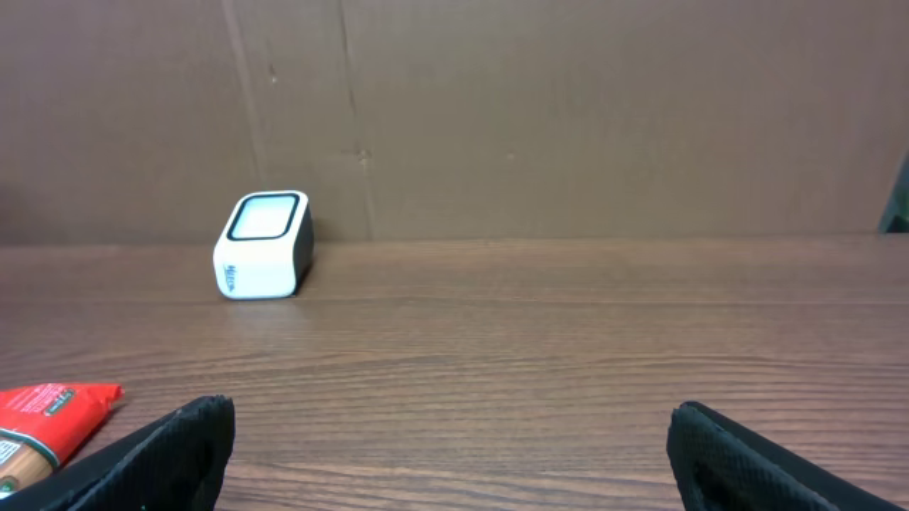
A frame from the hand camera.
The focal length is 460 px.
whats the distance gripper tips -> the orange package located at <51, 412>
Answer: I'd put it at 0.369 meters.
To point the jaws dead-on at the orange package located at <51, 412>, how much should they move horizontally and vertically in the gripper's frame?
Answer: The gripper should go 0.282 meters to the left and 0.164 meters down.
